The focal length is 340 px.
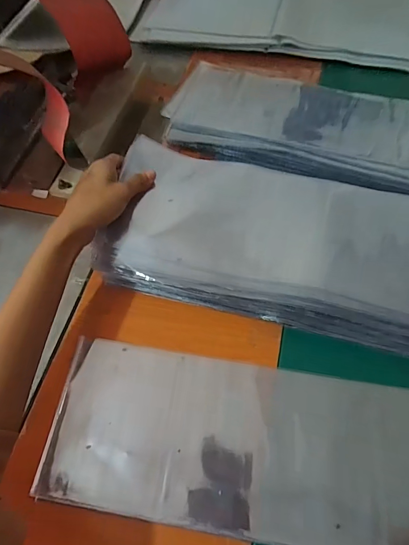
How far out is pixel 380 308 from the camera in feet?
1.042

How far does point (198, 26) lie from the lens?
2.074 ft

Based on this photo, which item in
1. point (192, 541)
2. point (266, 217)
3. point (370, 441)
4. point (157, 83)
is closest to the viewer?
point (192, 541)

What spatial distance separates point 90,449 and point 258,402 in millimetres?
160

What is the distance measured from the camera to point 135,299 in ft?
1.237

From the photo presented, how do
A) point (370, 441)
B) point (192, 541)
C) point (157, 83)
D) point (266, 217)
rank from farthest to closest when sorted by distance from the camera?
point (157, 83), point (266, 217), point (370, 441), point (192, 541)

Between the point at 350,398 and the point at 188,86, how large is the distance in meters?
0.464

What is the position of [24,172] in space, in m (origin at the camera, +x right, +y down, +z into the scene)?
(-0.256, -0.143, 0.478)

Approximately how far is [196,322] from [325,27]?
56.2 cm

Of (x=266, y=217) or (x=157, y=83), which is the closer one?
(x=266, y=217)

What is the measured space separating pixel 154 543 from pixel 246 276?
242mm

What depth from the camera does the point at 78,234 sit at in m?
0.308

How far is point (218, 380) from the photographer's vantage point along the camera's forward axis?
0.328 metres

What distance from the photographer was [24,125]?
506 mm

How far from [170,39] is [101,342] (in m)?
0.565

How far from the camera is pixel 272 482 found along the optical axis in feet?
0.960

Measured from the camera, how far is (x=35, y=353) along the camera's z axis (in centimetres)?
28.9

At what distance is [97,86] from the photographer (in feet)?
1.571

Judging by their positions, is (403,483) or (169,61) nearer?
(403,483)

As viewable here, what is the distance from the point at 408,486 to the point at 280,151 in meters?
0.385

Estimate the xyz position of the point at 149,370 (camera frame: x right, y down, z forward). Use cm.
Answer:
(-5.6, 9.9, 33.8)

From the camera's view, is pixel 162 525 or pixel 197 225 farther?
pixel 197 225

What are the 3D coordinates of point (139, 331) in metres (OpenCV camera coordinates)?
(-0.070, 0.064, 0.363)
